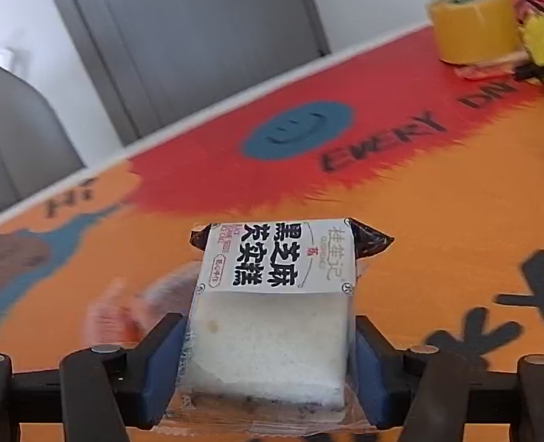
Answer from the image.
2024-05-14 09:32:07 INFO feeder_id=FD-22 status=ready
Q: Distance of the orange table seen at x=498, y=241 from the lens? Roughly is fine.
A: 25cm
Q: Give me the depth of point x=441, y=117. Roughly is fine.
A: 36cm
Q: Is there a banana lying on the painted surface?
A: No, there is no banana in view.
Q: Which is farther out, point x=542, y=398 or point x=182, y=343?
A: point x=182, y=343
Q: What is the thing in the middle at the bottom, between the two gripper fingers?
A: A wrapped snack cake
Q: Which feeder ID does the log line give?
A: FD-22
Q: Which of the yellow tape roll seen at x=470, y=20 and the point seen at x=275, y=258 is at the greater distance from the camera?
A: the yellow tape roll
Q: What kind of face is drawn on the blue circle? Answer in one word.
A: Smiley
